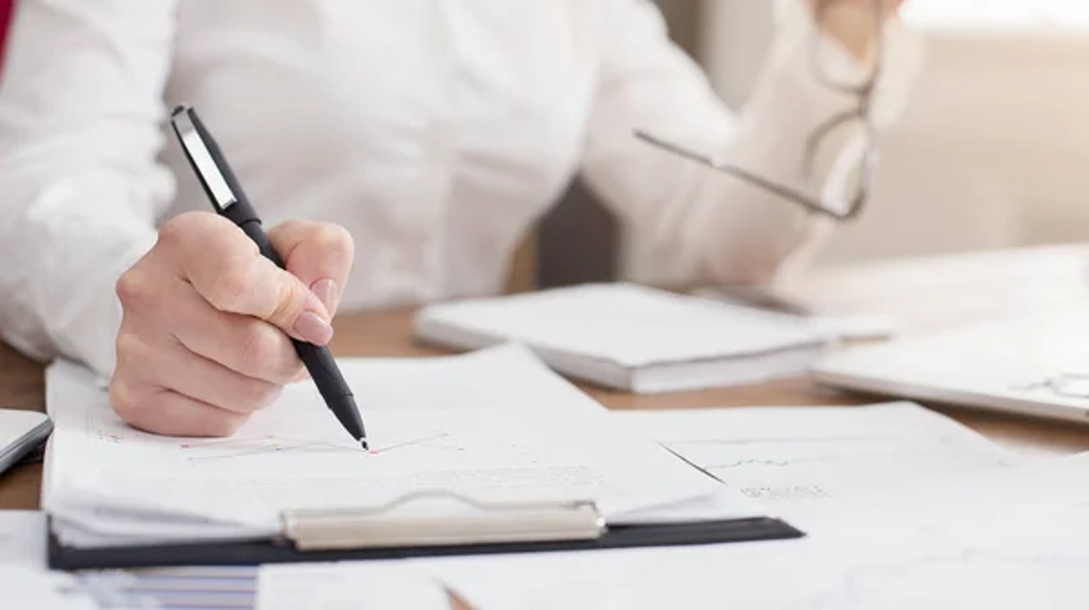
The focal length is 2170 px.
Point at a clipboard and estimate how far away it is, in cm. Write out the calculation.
Position in the image: (423, 536)
Endpoints: (48, 552), (799, 531)
Size in pixels = √((799 − 48)² + (552 − 531)²) = 751 px
True size ≈ 22.7 cm
Distance from the camera = focal length × true size / size in pixels = 2170 × 22.7 / 751 = 65.6 cm
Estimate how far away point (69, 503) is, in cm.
64.8
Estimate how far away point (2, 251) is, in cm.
98.4
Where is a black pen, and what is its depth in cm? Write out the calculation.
Position in the image: (251, 226)
Endpoints: (182, 106), (363, 447)
Size in pixels = √((363 − 182)² + (447 − 106)²) = 386 px
True size ≈ 14.4 cm
Distance from the camera = focal length × true size / size in pixels = 2170 × 14.4 / 386 = 81.0 cm
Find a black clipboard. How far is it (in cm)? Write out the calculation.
Position in the image: (304, 556)
Endpoints: (53, 561), (804, 534)
Size in pixels = √((804 − 53)² + (561 − 534)²) = 751 px
True size ≈ 22.1 cm
Distance from the camera = focal length × true size / size in pixels = 2170 × 22.1 / 751 = 63.9 cm
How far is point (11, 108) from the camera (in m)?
1.023
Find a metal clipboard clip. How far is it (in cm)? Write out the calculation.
Position in the image: (443, 525)
Endpoints: (284, 529), (603, 518)
Size in pixels = √((603 − 284)² + (529 − 518)²) = 319 px
True size ≈ 9.7 cm
Distance from the camera = focal length × true size / size in pixels = 2170 × 9.7 / 319 = 66.0 cm
